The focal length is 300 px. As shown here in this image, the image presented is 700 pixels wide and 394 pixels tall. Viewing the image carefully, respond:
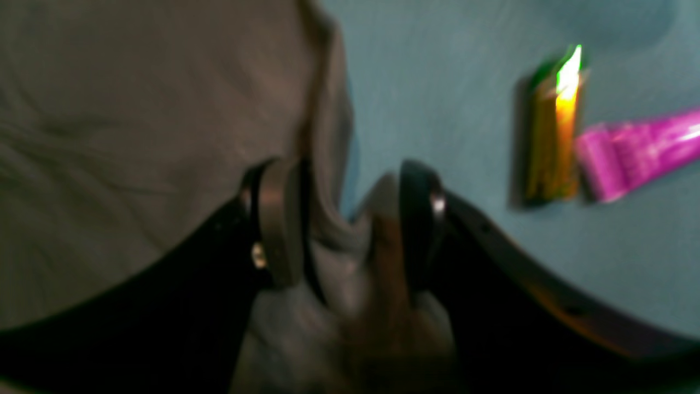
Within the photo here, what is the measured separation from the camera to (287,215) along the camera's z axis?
0.279 ft

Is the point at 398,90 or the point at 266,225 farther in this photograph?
the point at 398,90

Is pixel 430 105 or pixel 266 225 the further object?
pixel 430 105

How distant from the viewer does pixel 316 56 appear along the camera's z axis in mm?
114

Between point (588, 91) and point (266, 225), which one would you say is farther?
point (588, 91)

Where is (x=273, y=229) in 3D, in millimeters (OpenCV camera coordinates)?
(-21, 9, 82)

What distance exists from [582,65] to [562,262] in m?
0.076

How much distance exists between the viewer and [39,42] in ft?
0.417

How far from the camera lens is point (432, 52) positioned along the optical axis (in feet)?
0.393

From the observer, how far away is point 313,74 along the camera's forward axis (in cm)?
11.4

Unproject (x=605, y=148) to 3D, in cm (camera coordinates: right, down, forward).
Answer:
(9.3, -1.8, 10.8)

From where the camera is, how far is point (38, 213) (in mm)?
125

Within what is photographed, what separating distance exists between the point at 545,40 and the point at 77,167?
19.6cm

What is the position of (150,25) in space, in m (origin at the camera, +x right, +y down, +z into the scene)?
(-0.082, -0.071, 0.122)

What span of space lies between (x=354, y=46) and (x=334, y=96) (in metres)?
0.026

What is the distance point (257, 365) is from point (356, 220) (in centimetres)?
6.6

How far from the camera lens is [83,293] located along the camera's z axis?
0.124 m

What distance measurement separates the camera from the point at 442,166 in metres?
0.119

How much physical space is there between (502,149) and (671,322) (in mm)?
89

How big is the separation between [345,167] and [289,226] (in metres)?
0.036

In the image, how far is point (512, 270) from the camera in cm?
6.2
